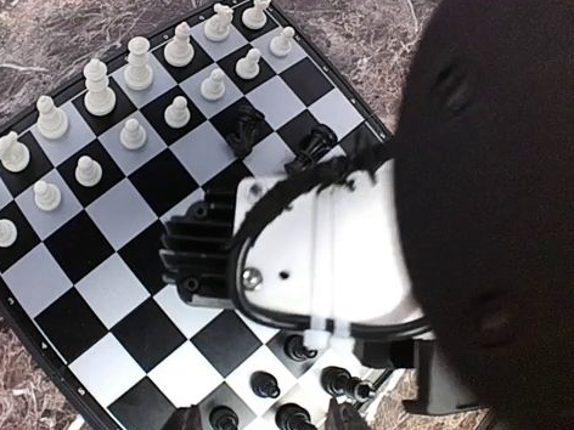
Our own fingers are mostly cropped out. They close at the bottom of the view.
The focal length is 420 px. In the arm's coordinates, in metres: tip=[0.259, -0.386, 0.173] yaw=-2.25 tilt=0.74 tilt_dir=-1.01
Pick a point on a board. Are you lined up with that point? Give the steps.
Board: pixel (79, 290)
Where the gripper would land, going straight down: (193, 363)
Offset right in the image ≈ -0.065 m
Offset up in the image ≈ 0.039 m
Image right, in the arm's axes = (cos(yaw), sin(yaw)) = (cos(-2.25), sin(-2.25)) = (-0.628, -0.778)
Image up, in the arm's axes = (-sin(yaw), cos(yaw)) = (0.778, -0.628)
Move = offset right × image right + offset up × image up = -0.065 × (-0.628, -0.778) + 0.039 × (0.778, -0.628) = (0.071, 0.026) m
Goal = tip + move = (0.259, -0.386) + (0.071, 0.026) = (0.330, -0.360) m
Distance to move = √(0.071² + 0.026²) = 0.076 m
Lined up (within 0.02 m)? 0.076 ≥ 0.02, so no
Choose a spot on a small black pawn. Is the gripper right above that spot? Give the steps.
Small black pawn: pixel (339, 383)
Where the gripper would land, going straight down: (193, 363)
Offset right in the image ≈ 0.085 m
Offset up in the image ≈ -0.016 m
Image right, in the arm's axes = (cos(yaw), sin(yaw)) = (cos(-2.25), sin(-2.25)) = (-0.628, -0.778)
Image up, in the arm's axes = (-sin(yaw), cos(yaw)) = (0.778, -0.628)
Move = offset right × image right + offset up × image up = 0.085 × (-0.628, -0.778) + (-0.016) × (0.778, -0.628) = (-0.066, -0.056) m
Goal = tip + move = (0.259, -0.386) + (-0.066, -0.056) = (0.193, -0.442) m
Distance to move = √((-0.066)² + (-0.056)²) = 0.087 m
Lined up (within 0.02 m)? 0.087 ≥ 0.02, so no
